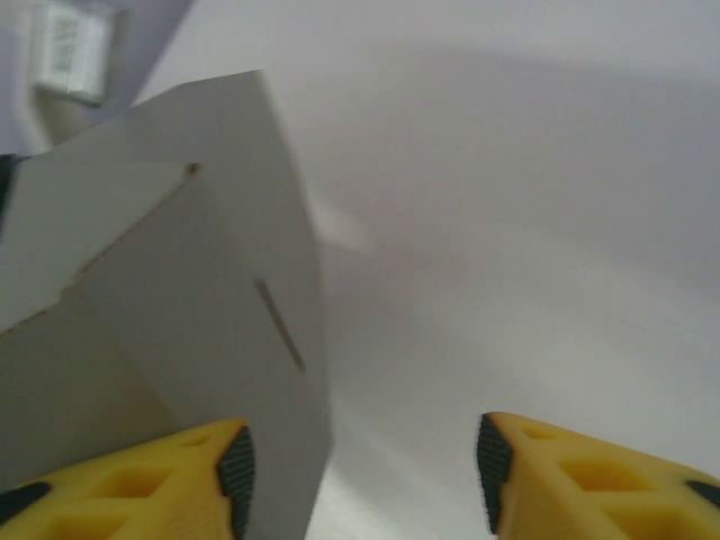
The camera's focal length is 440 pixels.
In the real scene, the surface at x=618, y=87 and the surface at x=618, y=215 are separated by 8.3 cm, point to point.
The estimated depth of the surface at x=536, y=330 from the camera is 24.2 cm.
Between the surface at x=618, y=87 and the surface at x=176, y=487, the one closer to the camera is the surface at x=176, y=487.
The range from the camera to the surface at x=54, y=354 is 6.8 cm.
